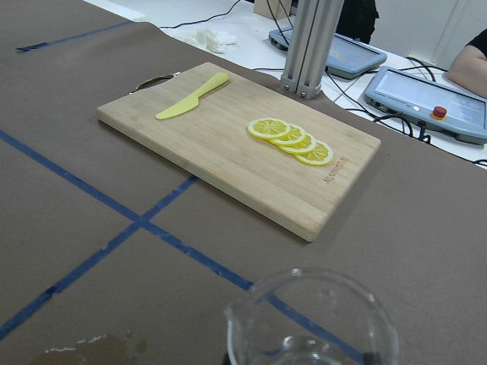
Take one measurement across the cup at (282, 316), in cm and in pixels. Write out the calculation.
Actual size ≈ 15.1 cm
Edge pixels: (226, 316), (388, 316)
Apparent size = 388 - 226 = 162 px
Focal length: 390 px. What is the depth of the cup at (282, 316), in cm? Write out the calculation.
Distance = focal length × actual size / apparent size = 390 × 15.1 / 162 = 36.4 cm
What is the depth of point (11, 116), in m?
0.497
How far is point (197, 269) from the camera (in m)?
0.368
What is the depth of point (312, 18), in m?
0.600
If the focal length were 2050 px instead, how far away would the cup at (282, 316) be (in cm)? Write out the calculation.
Distance = focal length × actual size / apparent size = 2050 × 15.1 / 162 = 191.1 cm
